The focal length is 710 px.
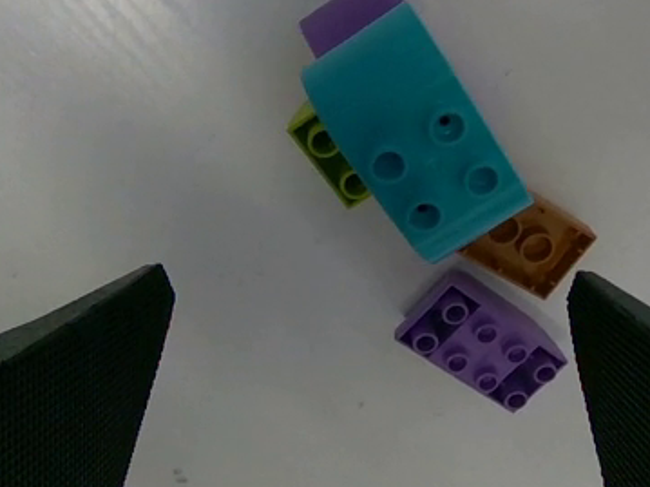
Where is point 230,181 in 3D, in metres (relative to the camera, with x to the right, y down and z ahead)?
(-0.032, -0.021, 0.246)

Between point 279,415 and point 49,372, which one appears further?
point 279,415

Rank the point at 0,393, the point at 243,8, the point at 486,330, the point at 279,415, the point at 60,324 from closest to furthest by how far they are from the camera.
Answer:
the point at 0,393 < the point at 60,324 < the point at 243,8 < the point at 486,330 < the point at 279,415

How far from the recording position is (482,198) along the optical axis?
0.538 feet

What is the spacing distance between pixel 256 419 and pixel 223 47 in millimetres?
153

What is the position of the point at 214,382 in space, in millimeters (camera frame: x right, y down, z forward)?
(-43, 54, 288)

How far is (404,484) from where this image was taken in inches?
12.63

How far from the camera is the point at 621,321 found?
11.2 centimetres

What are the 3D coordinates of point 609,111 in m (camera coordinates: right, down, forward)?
(0.099, -0.046, 0.237)

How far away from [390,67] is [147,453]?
8.34 inches

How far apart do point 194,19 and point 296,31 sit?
31 millimetres

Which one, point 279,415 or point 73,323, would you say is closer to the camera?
point 73,323

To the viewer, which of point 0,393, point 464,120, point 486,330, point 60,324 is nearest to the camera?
point 0,393

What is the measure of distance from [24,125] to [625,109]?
0.201 meters

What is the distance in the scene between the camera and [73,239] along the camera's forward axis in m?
0.255

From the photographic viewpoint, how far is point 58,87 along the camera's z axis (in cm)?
22.8

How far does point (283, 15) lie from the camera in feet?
0.716

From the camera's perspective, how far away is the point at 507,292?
271mm

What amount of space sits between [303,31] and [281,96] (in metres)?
0.023

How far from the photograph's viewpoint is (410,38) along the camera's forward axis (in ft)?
0.516

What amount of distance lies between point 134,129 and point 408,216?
0.111 metres

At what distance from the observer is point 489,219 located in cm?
17.5

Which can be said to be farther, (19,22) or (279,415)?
(279,415)
